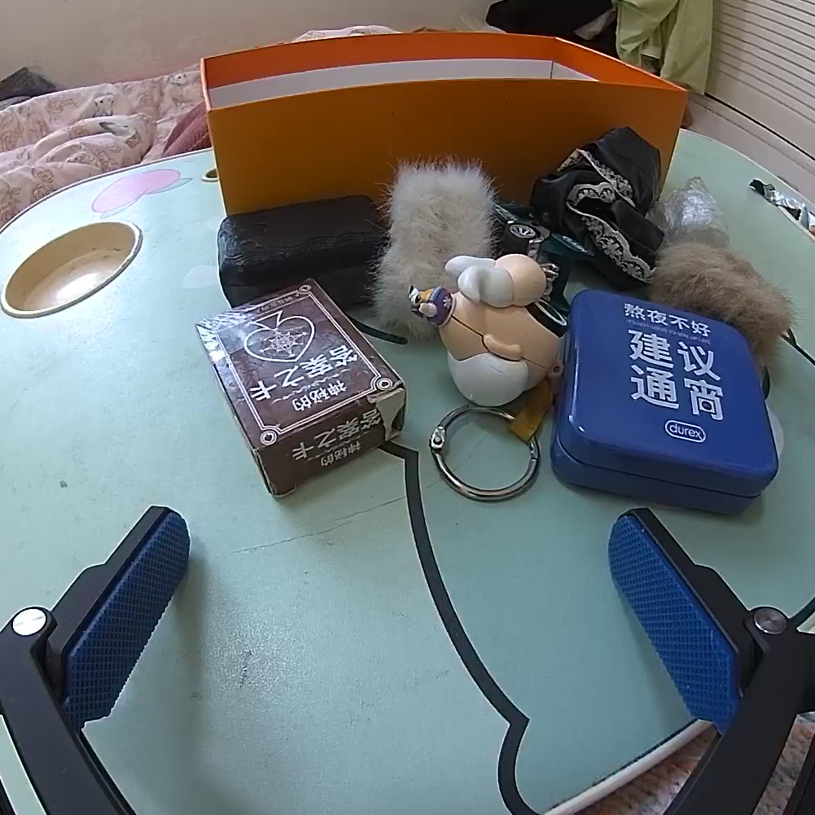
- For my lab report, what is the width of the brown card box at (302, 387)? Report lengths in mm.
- I'd say 39mm.
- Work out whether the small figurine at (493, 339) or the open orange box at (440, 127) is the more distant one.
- The open orange box is farther.
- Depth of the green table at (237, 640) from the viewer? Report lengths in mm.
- That's 95mm.
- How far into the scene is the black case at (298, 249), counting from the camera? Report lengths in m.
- 0.152m, roughly.
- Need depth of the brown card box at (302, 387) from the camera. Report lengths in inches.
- Its depth is about 4.7in.
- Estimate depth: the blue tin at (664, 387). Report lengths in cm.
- That's 11.9cm.
